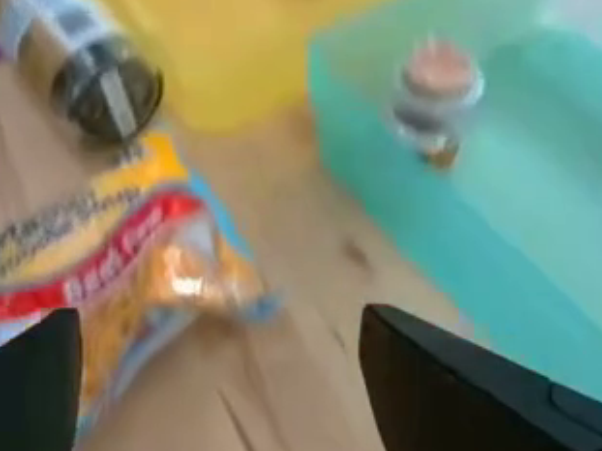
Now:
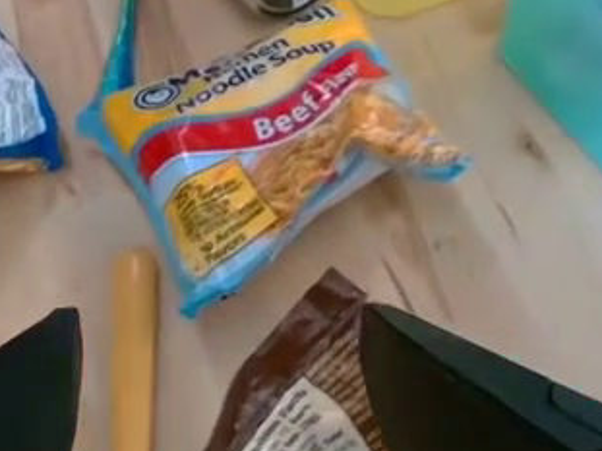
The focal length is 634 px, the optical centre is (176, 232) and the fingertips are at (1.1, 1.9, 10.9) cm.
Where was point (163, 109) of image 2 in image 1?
out of view
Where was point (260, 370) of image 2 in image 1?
out of view
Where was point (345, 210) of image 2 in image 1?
[179, 349]
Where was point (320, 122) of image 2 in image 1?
[124, 279]
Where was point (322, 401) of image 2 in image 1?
out of view
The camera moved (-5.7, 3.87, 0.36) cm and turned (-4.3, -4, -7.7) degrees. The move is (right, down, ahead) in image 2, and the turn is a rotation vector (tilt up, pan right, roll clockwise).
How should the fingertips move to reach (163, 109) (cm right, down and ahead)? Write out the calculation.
In image 1: out of view, so can't triangulate
Estimated depth ~ 25.7 cm
Right of the camera = (x - centre x) * depth / focal length = (163 - 176) * 25.7 / 634 = -0.5 cm
Down from the camera = (y - centre y) * depth / focal length = (109 - 232) * 25.7 / 634 = -5.0 cm
Offset = (right, down, depth) - fingertips = (-0.5, -5.0, 25.7) - (1.1, 1.9, 10.9) = (-1.6, -6.9, 14.8) cm
Between the fingers? no
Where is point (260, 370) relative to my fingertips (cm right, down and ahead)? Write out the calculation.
In image 1: out of view, so can't triangulate
Estimated depth ~ 19.9 cm
Right of the camera = (x - centre x) * depth / focal length = (260 - 176) * 19.9 / 634 = 2.6 cm
Down from the camera = (y - centre y) * depth / focal length = (370 - 232) * 19.9 / 634 = 4.3 cm
Offset = (right, down, depth) - fingertips = (2.6, 4.3, 19.9) - (1.1, 1.9, 10.9) = (1.5, 2.4, 9.0) cm
Between the fingers? no
